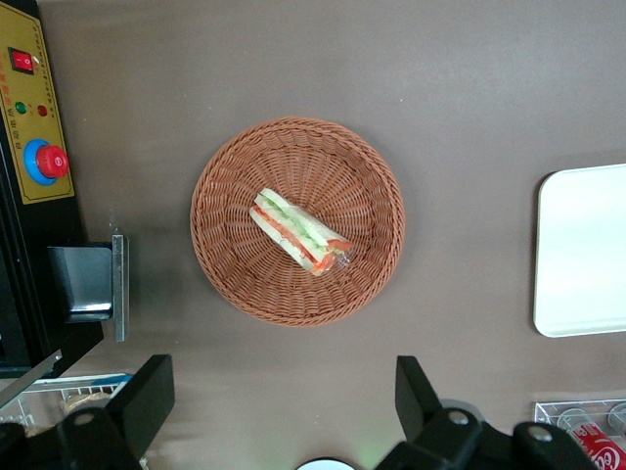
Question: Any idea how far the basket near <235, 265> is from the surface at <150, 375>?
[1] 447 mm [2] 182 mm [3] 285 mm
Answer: 1

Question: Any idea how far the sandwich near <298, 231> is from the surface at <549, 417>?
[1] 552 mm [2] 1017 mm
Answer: 1

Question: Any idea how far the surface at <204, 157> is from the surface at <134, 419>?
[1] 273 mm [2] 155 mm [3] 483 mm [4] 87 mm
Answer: 3

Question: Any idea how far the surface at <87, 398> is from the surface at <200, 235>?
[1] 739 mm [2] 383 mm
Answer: 2

